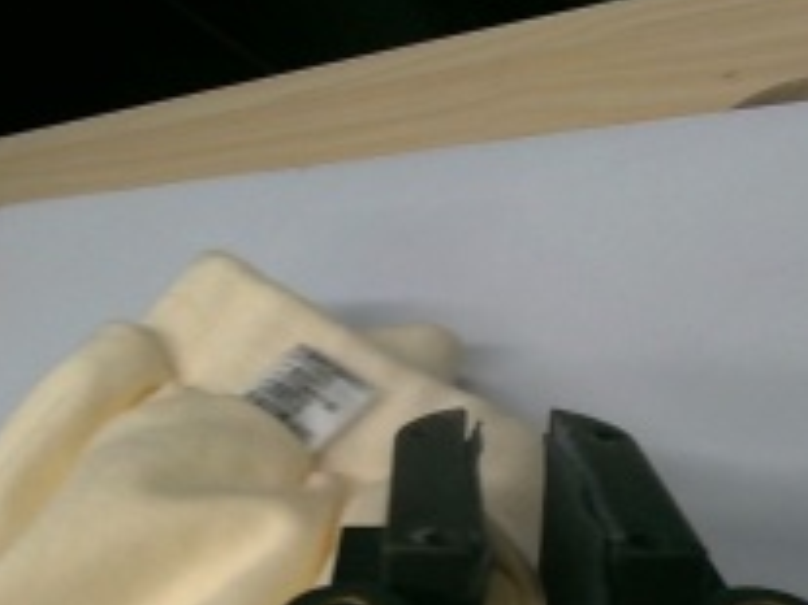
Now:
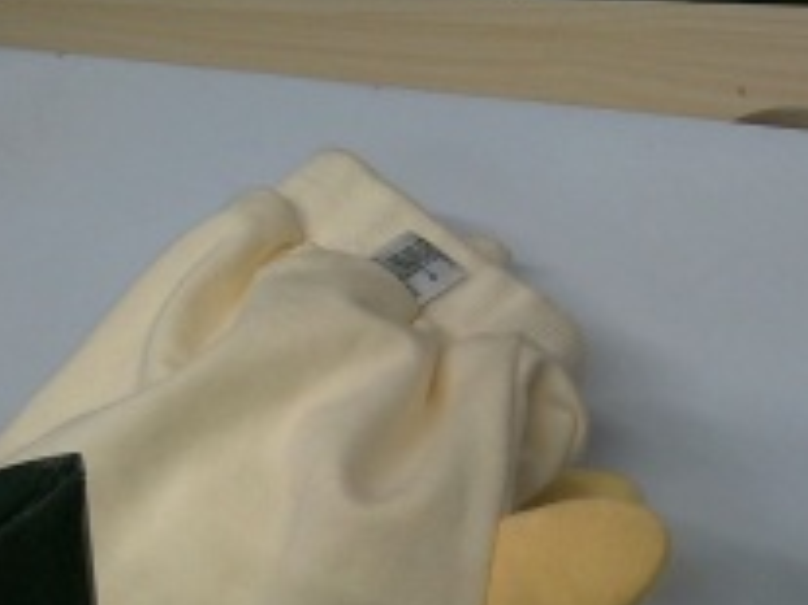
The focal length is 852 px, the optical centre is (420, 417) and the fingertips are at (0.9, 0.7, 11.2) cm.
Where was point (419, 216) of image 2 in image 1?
[312, 320]
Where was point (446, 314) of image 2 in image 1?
[352, 457]
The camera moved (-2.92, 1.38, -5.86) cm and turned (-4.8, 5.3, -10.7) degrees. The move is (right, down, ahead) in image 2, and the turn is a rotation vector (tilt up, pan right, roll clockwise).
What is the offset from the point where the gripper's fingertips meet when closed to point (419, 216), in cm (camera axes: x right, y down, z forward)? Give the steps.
Same point in image 1: (312, 320)
Lens distortion: small
Corrected for the turn = (312, 320) rotated by (4.8, -5.3, 10.7) degrees = (256, 219)
Disparity in x = 256 - 419 = -163 px
Pixels from centre = 256 - 420 = -164 px
Depth = (focal length · move right - pixels from centre · move ahead) / disparity = (852 · (-2.92) - (-164) · (-5.86)) / (-163) = (-2487.84 - 961.04) / (-163) = -3448.88 / (-163) = 21.2 cm
Right of the camera = (x - centre x) · depth / focal length = (419 - 420) · 21.2 / 852 = 0.0 cm
Down from the camera = (y - centre y) · depth / focal length = (216 - 417) · 21.2 / 852 = -5.0 cm
From the fingertips = (right, down, depth) - fingertips = (0.0, -5.0, 21.2) - (0.9, 0.7, 11.2) = (-0.9, -5.7, 10.0) cm
Between the fingers? no
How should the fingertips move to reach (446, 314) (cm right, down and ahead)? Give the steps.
Same point in image 1: (352, 457)
Lens distortion: small
Corrected for the turn = (352, 457) rotated by (4.8, -5.3, 10.7) degrees = (273, 365)
Disparity in x = 273 - 446 = -173 px
Pixels from centre = 273 - 420 = -147 px
Depth = (focal length · move right - pixels from centre · move ahead) / disparity = (852 · (-2.92) - (-147) · (-5.86)) / (-173) = (-2487.84 - 861.42) / (-173) = -3349.26 / (-173) = 19.4 cm
Right of the camera = (x - centre x) · depth / focal length = (446 - 420) · 19.4 / 852 = 0.6 cm
Down from the camera = (y - centre y) · depth / focal length = (314 - 417) · 19.4 / 852 = -2.3 cm
From the fingertips = (right, down, depth) - fingertips = (0.6, -2.3, 19.4) - (0.9, 0.7, 11.2) = (-0.3, -3.0, 8.2) cm
Between the fingers? no
